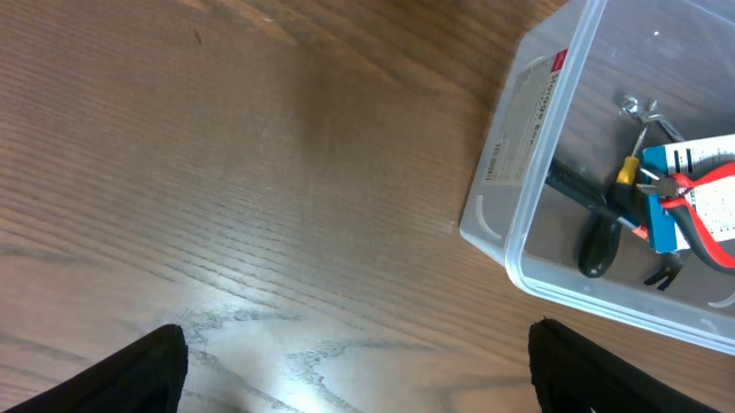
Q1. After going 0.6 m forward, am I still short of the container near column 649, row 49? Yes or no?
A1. no

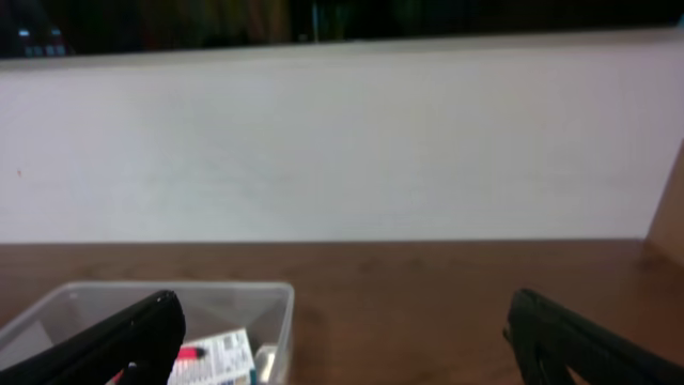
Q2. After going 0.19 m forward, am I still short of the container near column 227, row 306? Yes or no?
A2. yes

